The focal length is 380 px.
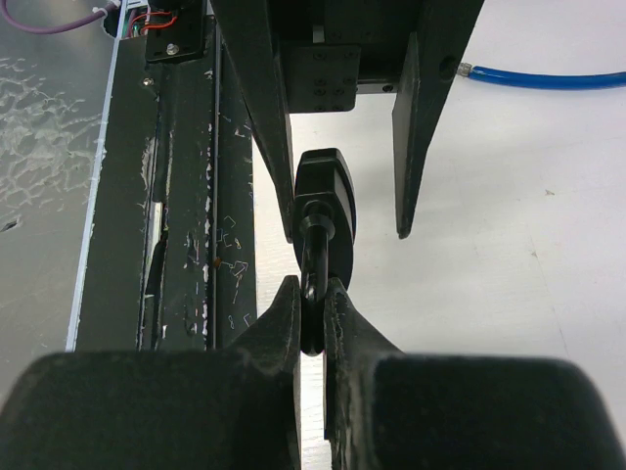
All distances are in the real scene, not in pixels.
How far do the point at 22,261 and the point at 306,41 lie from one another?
0.366 m

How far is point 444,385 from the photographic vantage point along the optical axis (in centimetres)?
3.3

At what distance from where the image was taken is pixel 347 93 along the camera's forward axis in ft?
0.671

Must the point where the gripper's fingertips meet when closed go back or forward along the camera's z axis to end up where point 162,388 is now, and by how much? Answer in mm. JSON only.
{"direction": "back", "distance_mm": 117}

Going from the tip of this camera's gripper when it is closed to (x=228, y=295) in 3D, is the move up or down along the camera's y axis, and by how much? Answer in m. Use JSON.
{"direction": "down", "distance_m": 0.033}

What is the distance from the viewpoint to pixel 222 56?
1.526ft

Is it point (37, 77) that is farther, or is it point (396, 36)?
point (37, 77)

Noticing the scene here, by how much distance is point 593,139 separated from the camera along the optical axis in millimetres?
348

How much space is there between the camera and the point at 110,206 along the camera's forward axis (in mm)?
383

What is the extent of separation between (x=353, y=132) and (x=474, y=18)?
24.4 cm

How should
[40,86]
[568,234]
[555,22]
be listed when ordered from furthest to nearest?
[40,86], [555,22], [568,234]

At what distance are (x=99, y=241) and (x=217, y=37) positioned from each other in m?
0.281

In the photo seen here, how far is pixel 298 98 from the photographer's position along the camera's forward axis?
206mm

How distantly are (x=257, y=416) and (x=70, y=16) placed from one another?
2.125ft

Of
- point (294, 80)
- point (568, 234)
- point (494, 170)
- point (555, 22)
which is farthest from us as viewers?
point (555, 22)

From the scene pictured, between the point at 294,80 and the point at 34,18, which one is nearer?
the point at 294,80

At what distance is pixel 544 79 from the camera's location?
1.210 feet

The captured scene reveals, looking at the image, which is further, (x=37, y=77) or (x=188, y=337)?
(x=37, y=77)

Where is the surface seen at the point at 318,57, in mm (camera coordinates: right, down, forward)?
(1, -86, 180)

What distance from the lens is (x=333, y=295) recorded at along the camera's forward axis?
0.395 feet

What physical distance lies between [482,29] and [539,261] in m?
0.265

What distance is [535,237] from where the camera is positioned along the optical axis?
32.2 cm

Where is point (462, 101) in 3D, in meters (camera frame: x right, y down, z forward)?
(0.146, -0.138, 0.381)

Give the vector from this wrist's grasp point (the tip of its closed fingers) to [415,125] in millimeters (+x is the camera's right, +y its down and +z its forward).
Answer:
(44, -68, 18)

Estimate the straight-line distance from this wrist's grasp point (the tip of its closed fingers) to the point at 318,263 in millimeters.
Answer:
21

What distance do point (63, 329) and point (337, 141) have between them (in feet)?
1.020

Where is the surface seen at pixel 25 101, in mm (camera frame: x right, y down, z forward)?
(-349, -166, 455)
